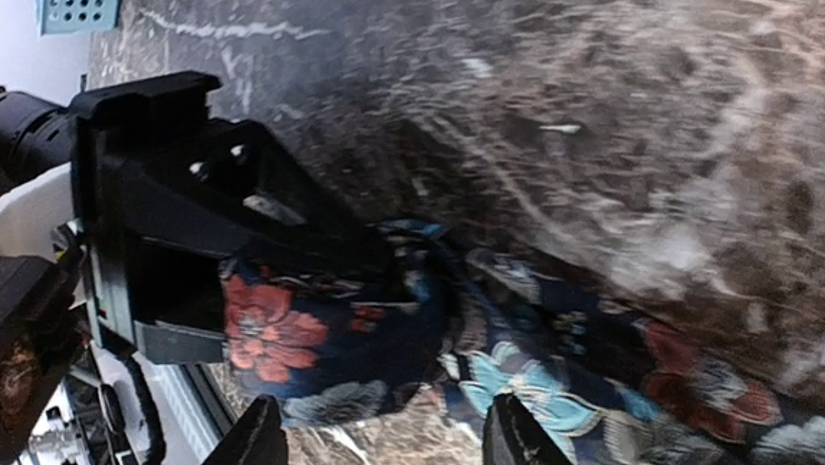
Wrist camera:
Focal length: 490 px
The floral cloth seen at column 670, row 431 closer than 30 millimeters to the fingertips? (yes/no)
No
